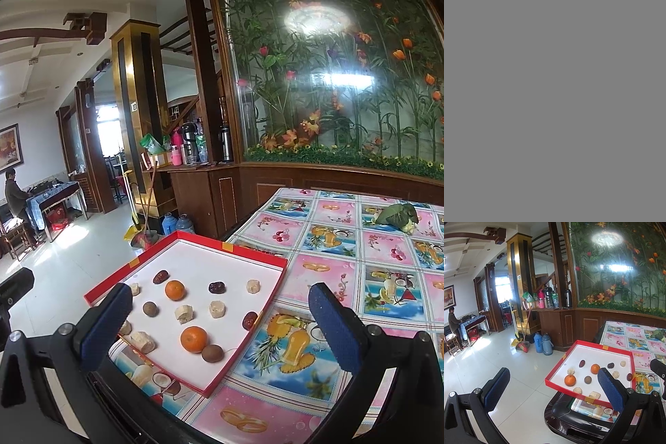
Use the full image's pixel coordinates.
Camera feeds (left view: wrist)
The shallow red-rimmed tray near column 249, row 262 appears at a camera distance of 39.9 centimetres.
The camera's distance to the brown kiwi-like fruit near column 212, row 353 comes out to 21.7 centimetres.
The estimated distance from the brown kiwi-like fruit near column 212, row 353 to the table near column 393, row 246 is 45.1 centimetres.
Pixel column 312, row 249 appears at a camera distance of 42.4 centimetres.
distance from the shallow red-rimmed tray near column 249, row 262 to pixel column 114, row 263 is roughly 188.8 centimetres
